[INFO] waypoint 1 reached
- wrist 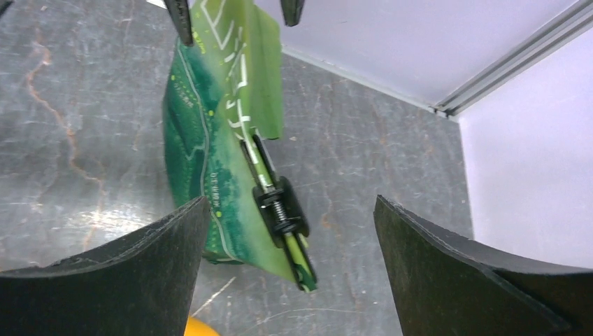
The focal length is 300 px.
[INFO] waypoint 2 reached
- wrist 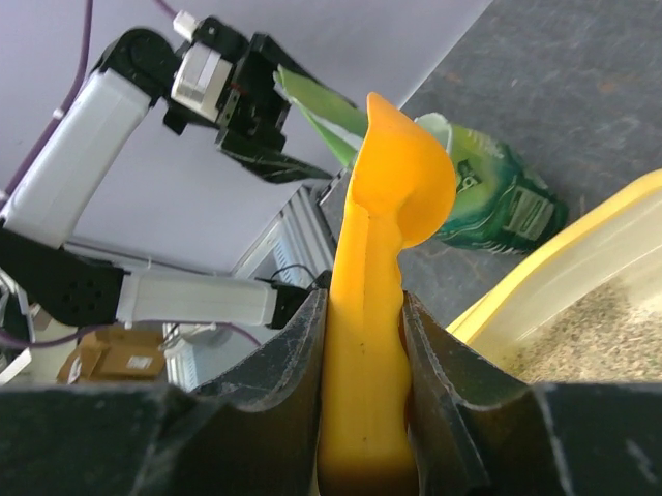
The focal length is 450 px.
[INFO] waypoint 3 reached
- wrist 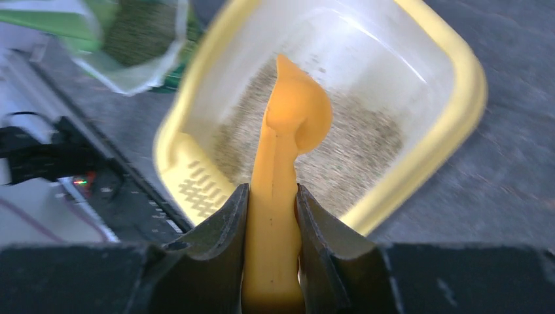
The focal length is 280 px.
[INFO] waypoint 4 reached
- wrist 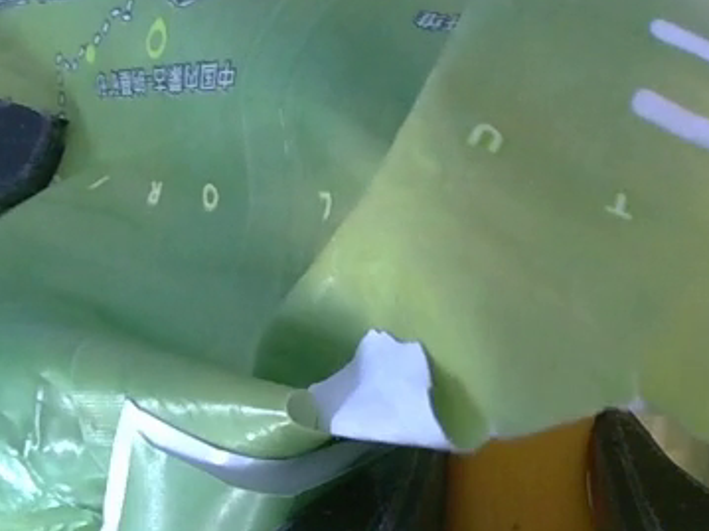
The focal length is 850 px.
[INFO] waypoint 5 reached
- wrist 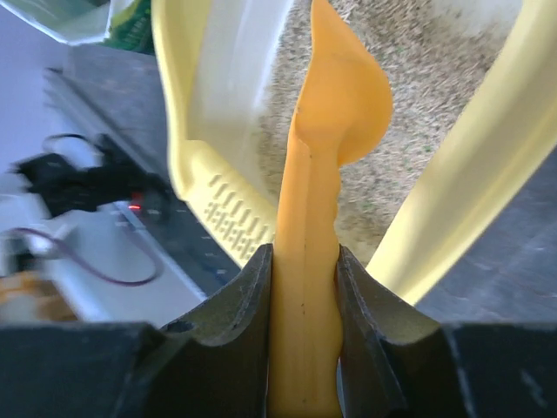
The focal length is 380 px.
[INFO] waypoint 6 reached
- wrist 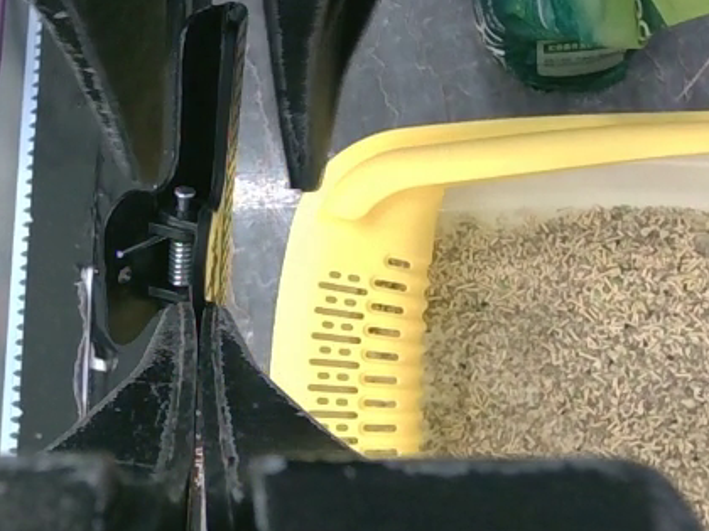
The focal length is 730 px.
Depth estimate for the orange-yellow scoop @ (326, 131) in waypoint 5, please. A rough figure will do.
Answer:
Maybe 16 centimeters.
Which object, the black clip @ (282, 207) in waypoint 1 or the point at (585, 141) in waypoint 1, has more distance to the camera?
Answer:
The point at (585, 141) in waypoint 1 is deeper.
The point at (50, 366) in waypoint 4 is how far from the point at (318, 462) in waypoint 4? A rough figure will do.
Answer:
Approximately 5 centimeters.
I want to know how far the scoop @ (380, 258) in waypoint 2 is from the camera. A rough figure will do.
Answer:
Around 14 centimeters.
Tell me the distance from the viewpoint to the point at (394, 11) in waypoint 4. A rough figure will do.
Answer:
It's about 15 centimeters away.
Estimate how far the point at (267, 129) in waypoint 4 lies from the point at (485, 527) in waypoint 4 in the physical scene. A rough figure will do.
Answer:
approx 8 centimeters
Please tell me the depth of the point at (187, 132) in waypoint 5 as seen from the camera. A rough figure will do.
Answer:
It's roughly 37 centimeters from the lens.
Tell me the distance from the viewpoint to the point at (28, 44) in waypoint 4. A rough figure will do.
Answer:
The depth is 18 centimeters.
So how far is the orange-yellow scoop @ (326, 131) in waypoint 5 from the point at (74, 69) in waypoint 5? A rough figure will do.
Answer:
Close to 69 centimeters.
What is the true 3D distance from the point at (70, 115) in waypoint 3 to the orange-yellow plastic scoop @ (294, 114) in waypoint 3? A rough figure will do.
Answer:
About 58 centimeters, straight-line.
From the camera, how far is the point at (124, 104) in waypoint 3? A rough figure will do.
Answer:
About 52 centimeters from the camera.
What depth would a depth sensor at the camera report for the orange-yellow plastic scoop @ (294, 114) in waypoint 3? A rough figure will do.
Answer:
17 centimeters from the camera.
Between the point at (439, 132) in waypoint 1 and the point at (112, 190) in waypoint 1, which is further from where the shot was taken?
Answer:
The point at (439, 132) in waypoint 1 is the more distant one.
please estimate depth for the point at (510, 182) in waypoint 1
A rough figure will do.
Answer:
The camera is 47 centimeters from the point at (510, 182) in waypoint 1.
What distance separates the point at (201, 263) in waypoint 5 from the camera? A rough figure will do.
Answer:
It's roughly 57 centimeters from the lens.
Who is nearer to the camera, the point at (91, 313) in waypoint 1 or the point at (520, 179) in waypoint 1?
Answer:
the point at (91, 313) in waypoint 1
